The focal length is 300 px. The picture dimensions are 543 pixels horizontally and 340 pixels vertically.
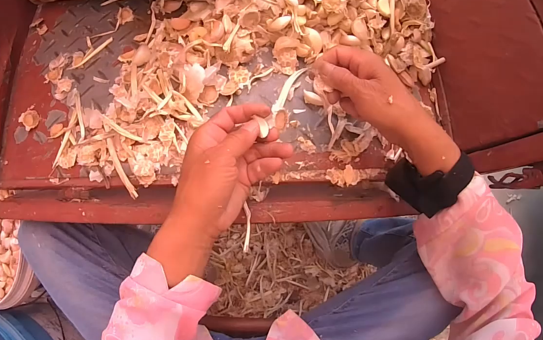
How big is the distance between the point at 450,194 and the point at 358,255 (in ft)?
1.271

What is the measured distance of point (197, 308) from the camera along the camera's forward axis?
0.234m

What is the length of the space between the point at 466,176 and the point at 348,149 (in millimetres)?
137

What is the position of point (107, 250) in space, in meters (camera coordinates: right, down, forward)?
(-0.233, 0.118, 0.371)

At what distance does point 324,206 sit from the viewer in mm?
340

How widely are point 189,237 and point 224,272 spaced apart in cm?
46.7

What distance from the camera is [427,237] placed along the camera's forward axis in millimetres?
265

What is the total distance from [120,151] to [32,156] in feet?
0.431

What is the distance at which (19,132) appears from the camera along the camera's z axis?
285 millimetres

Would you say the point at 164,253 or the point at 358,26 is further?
the point at 358,26

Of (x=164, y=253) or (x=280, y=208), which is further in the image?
(x=280, y=208)

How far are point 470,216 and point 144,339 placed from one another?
30.8 cm

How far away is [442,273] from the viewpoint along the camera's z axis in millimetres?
259

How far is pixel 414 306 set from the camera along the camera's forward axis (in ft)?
0.942

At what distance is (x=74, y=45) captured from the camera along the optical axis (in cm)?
32.1

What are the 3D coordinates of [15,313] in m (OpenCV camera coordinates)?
(-0.459, 0.272, 0.351)

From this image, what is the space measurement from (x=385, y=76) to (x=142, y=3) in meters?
0.334

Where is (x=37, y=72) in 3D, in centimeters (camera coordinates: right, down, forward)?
(-32.1, -14.4, 30.7)

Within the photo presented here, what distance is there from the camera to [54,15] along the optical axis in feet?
1.064

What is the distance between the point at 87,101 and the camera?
31.2cm
